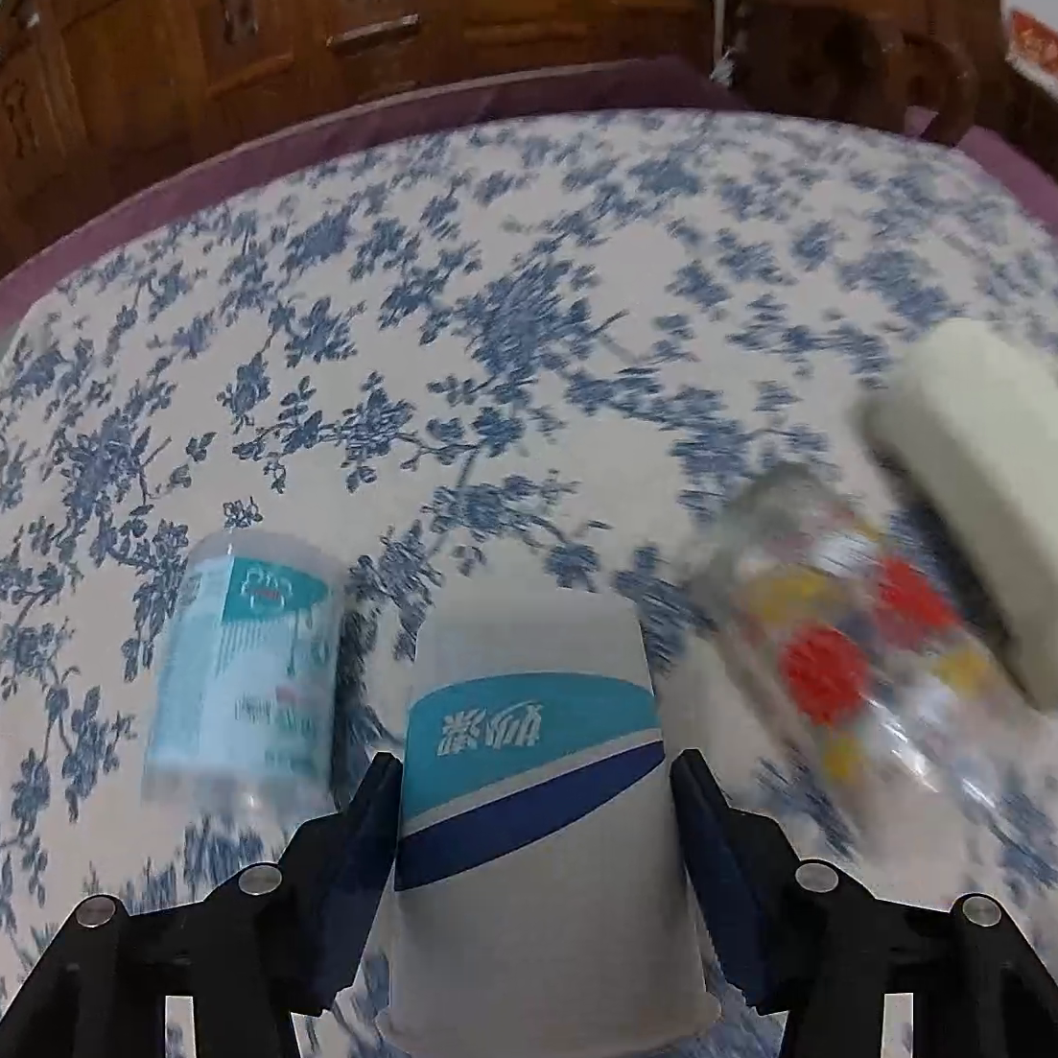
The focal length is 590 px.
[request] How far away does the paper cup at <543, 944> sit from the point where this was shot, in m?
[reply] about 0.085 m
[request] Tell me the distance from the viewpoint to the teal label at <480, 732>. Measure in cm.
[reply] about 10.1 cm
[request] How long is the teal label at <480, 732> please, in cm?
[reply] about 4.5 cm
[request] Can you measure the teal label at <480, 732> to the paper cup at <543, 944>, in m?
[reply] about 0.038 m
